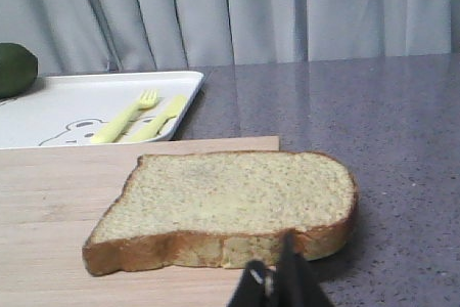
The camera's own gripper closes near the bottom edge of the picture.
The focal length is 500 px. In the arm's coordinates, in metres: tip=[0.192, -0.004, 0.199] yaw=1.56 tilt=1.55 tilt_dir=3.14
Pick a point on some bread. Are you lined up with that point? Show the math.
Bread: at (217, 209)
Going straight down, the gripper lands: below the image
Gap right in the image ≈ -0.037 m
Gap up in the image ≈ 0.149 m
Image right, in the arm's axes = (cos(yaw), sin(yaw)) = (cos(1.56), sin(1.56)) = (0.011, 1.000)
Image up, in the arm's axes = (-sin(yaw), cos(yaw)) = (-1.000, 0.011)
Move = gap right × image right + gap up × image up = -0.037 × (0.011, 1.000) + 0.149 × (-1.000, 0.011) = (-0.149, -0.035) m
New position = tip + move = (0.192, -0.004) + (-0.149, -0.035) = (0.043, -0.039) m
Length of the move = √((-0.149)² + (-0.035)²) = 0.153 m
Lined up (within 0.02 m)? 0.153 ≥ 0.02, so no
